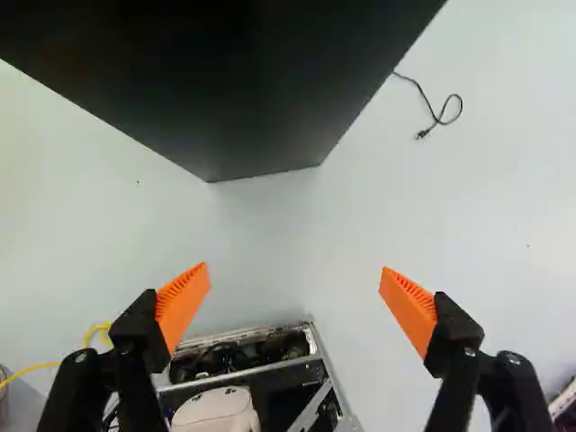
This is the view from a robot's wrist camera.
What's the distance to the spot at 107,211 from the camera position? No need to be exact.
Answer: 782 millimetres
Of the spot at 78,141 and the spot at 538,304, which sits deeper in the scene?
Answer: The spot at 538,304
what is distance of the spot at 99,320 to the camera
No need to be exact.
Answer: 778 millimetres
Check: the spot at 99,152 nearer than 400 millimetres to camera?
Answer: No
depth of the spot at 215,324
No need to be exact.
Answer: 826 millimetres
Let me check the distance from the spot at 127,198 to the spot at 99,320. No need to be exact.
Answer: 464 millimetres
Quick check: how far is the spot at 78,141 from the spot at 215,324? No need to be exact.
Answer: 848 millimetres
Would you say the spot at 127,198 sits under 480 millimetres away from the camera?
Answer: No
